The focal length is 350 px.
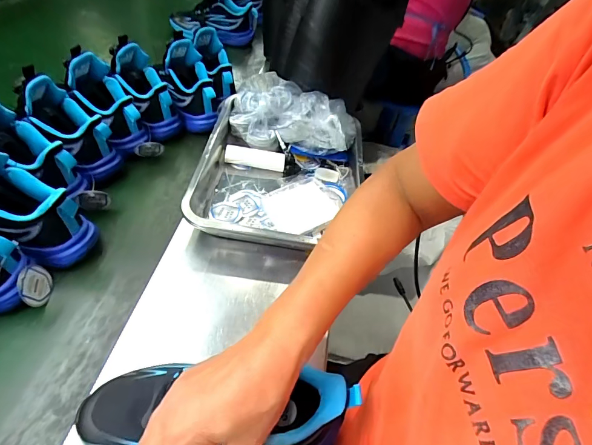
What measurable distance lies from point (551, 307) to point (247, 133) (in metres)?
0.555

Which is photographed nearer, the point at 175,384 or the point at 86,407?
the point at 175,384

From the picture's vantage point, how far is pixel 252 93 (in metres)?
0.656

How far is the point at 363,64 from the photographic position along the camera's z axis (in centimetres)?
73.1

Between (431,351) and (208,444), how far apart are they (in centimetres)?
14.2

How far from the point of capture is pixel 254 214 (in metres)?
0.542

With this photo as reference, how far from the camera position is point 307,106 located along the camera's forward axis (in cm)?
62.3

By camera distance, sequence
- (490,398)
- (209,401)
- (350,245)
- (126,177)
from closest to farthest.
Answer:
1. (490,398)
2. (209,401)
3. (350,245)
4. (126,177)

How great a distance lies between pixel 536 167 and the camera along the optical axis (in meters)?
0.180

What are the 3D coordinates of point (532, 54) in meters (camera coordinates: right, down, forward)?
(0.133, -0.095, 0.196)

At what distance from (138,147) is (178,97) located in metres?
0.148

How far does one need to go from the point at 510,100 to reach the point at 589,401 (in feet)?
0.516

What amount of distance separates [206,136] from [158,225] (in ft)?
0.843

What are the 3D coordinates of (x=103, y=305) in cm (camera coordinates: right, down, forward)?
(-24.0, 10.3, 43.4)

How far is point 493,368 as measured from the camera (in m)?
0.166

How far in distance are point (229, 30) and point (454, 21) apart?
0.770 meters

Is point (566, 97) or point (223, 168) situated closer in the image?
point (566, 97)

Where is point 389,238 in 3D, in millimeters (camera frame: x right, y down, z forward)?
(79, 13, 292)

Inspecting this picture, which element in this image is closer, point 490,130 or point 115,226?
point 490,130

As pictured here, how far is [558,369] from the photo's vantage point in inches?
5.65

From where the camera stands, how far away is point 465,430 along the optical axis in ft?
0.573

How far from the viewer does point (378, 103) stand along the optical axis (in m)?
1.382

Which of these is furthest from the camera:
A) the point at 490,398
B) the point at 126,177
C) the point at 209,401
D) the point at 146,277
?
the point at 126,177
